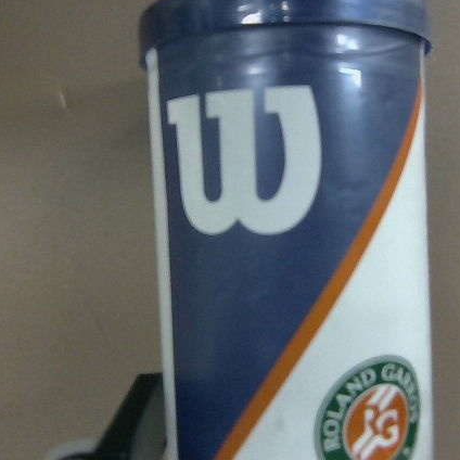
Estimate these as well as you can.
Which horizontal and vertical shift centers the end effector on the can at [286, 96]? (Unit: m)
Answer:
left: 0.010 meters; up: 0.085 meters
